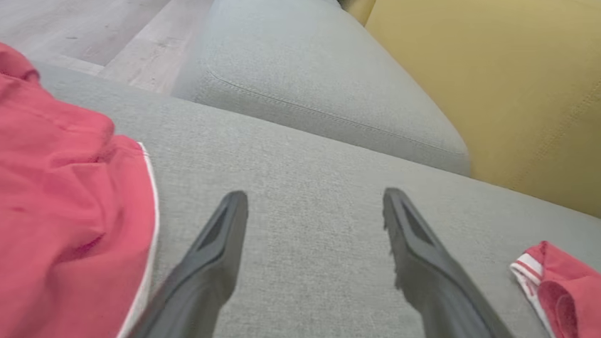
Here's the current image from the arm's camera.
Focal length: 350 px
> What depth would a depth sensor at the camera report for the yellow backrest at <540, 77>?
61.6 centimetres or so.
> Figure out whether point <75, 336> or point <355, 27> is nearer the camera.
It's point <75, 336>.
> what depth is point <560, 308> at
It's 24.9 centimetres away.
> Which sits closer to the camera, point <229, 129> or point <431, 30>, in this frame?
Should be point <229, 129>.
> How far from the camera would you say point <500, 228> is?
Approximately 34.6 centimetres.
